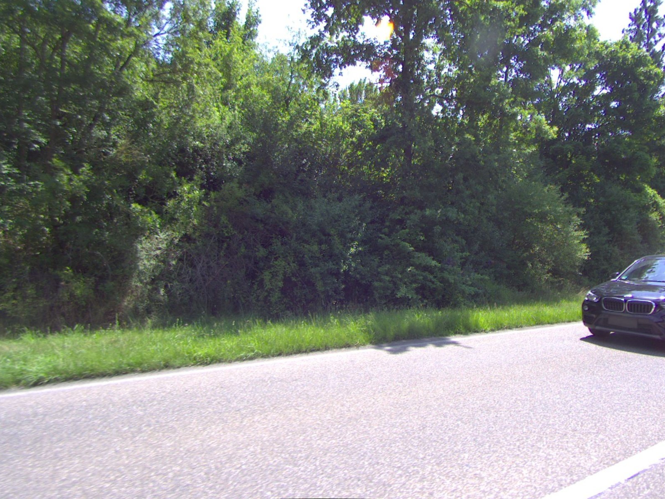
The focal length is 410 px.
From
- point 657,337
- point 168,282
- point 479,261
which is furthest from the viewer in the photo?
point 479,261

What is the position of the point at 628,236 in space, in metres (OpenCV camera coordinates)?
(14.08, -0.59, 19.69)

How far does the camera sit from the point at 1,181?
33.3 feet

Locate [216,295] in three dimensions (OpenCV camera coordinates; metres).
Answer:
(-2.86, 1.07, 10.02)

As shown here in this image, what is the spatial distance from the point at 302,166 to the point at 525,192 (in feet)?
29.2

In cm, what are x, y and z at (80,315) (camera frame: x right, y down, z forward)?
(-530, 134, 853)

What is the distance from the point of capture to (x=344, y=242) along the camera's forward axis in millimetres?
12012

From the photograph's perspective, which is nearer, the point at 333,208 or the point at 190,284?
the point at 190,284

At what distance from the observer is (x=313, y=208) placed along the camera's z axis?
10.6m

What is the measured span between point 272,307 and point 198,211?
3198 millimetres

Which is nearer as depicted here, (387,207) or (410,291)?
(410,291)

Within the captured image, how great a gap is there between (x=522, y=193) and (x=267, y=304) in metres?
11.2

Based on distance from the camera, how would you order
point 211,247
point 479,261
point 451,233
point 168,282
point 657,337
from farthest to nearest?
point 479,261 → point 451,233 → point 211,247 → point 168,282 → point 657,337

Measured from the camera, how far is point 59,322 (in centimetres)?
842

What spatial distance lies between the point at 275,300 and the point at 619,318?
24.7 feet

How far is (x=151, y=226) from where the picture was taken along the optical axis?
8538 millimetres

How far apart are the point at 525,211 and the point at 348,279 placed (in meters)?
9.18

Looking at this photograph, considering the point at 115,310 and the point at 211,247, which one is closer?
the point at 115,310

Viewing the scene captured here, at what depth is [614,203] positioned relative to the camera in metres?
20.2

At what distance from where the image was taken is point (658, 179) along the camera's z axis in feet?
93.1

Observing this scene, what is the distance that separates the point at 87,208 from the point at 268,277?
4705 mm

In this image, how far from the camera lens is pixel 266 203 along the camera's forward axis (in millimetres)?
11290

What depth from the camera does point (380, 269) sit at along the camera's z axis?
1170 centimetres
